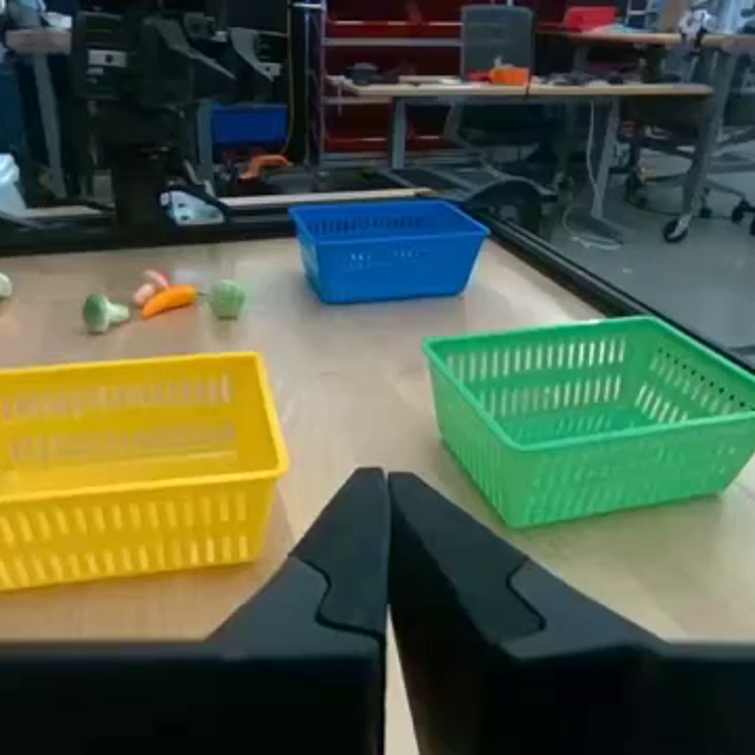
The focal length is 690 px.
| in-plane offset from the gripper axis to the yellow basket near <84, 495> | 100 millimetres to the left, then 73 millimetres down |
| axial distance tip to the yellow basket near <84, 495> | 128 millimetres |
